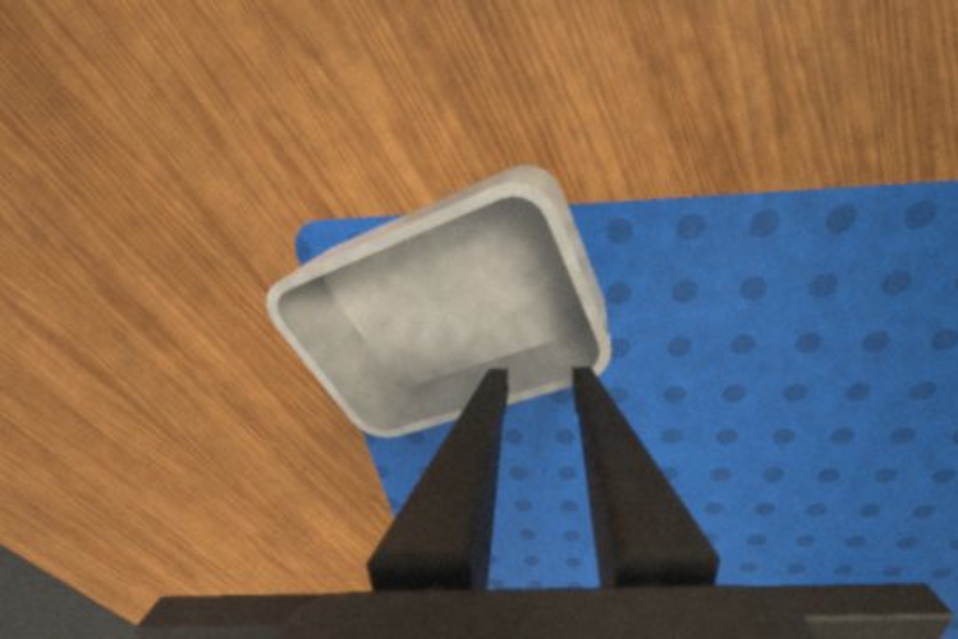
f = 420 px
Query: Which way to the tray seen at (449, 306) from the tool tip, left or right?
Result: Left
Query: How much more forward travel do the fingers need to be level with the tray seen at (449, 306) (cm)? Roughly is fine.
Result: 4 centimeters
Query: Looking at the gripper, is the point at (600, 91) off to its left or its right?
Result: Right
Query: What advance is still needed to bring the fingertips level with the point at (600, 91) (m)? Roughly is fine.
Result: 0.03 meters
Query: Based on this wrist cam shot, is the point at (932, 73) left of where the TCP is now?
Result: Nope
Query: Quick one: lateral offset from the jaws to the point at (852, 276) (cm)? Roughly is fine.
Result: Right: 12 centimeters
